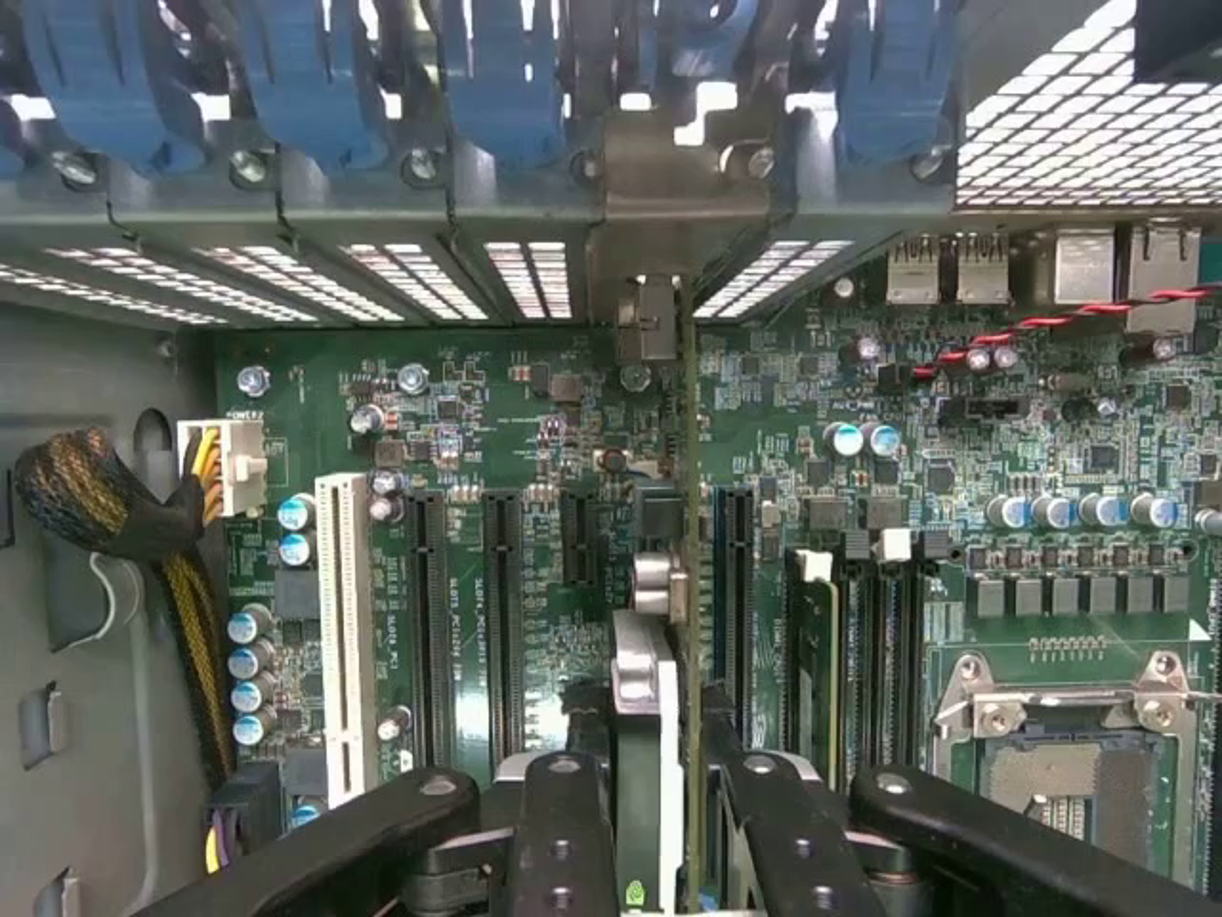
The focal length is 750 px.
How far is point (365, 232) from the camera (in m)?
0.097
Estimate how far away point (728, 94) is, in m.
0.088
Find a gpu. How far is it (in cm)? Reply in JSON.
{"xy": [644, 709], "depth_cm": 12.6}
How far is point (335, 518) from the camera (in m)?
0.188
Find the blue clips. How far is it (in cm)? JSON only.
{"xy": [506, 86], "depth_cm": 7.9}
